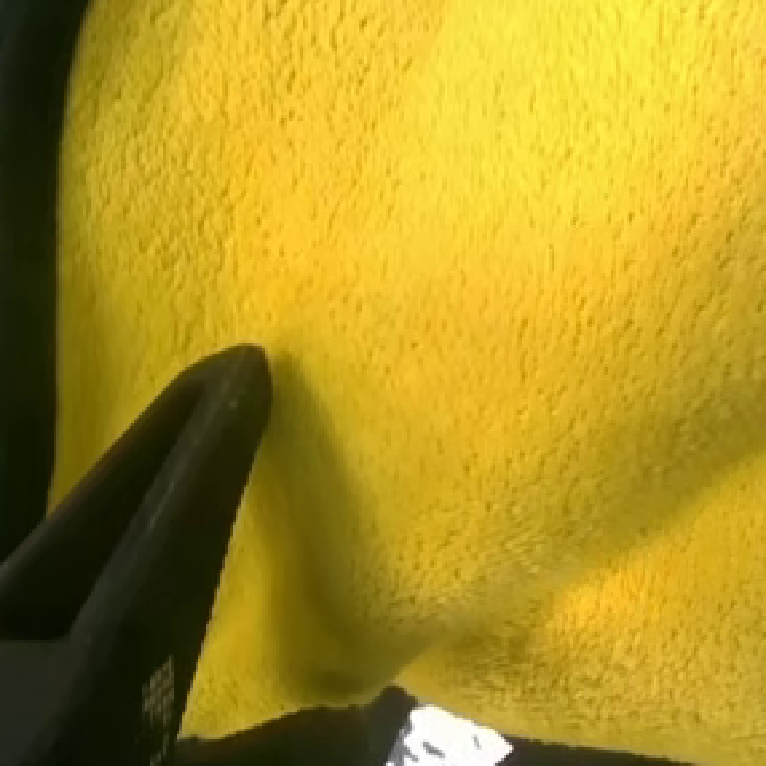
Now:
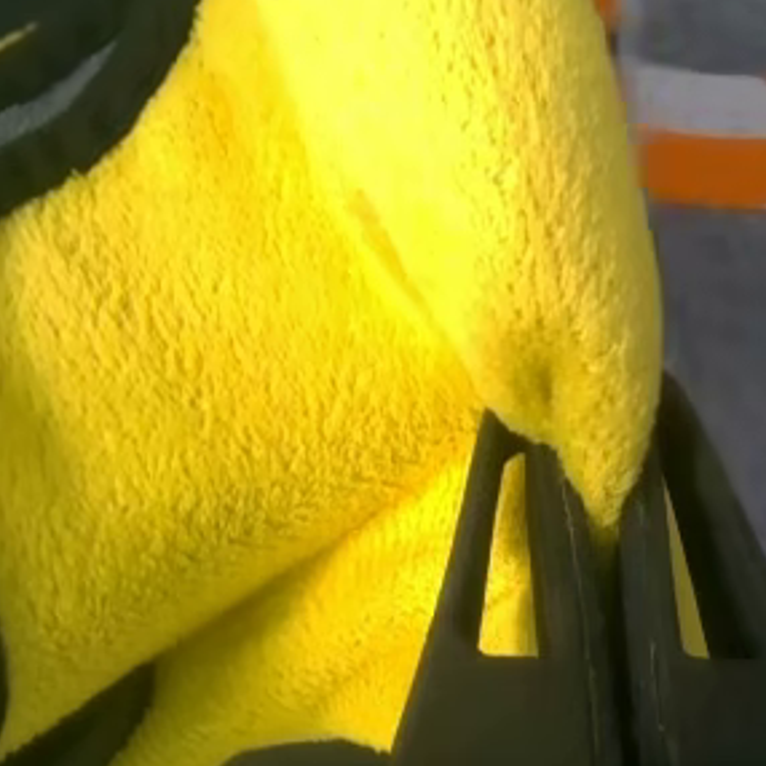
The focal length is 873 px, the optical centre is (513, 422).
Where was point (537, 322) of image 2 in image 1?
moved
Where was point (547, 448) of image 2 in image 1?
moved
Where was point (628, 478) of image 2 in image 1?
moved
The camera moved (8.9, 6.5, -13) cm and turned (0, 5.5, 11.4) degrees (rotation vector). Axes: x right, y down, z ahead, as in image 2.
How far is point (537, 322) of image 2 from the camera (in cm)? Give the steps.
In image 1: it moved, so can't triangulate
Estimated depth: about 11.1 cm
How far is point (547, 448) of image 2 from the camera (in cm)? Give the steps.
In image 1: it moved, so can't triangulate
Estimated depth: about 11.4 cm
